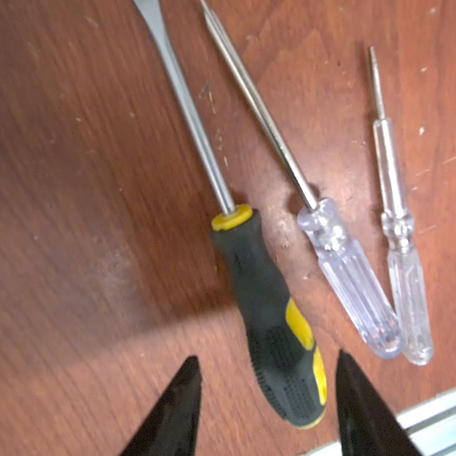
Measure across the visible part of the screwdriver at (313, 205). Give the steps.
Actual span ≈ 14.4 cm
Opposite edges: (208, 6), (393, 356)
Span in the image = √((393 − 208)² + (356 − 6)²) = 396 px
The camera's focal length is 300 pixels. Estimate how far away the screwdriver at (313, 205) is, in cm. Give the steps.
Depth = focal length × actual span / span in the image = 300 × 14.4 / 396 = 10.9 cm
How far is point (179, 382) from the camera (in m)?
0.077
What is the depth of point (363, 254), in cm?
11.9
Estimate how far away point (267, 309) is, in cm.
10.4
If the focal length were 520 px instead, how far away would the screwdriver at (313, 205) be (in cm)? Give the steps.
Depth = focal length × actual span / span in the image = 520 × 14.4 / 396 = 18.9 cm
